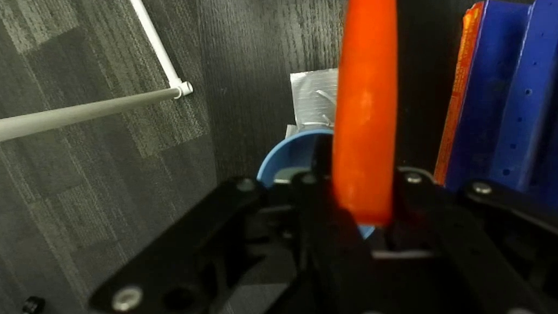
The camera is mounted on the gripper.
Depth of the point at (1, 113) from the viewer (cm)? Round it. approx. 143 cm
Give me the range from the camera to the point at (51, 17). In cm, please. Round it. approx. 134 cm
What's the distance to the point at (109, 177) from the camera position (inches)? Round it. approx. 57 in
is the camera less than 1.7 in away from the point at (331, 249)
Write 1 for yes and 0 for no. 0
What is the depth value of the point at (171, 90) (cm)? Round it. approx. 126 cm
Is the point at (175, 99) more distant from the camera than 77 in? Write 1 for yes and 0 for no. 0
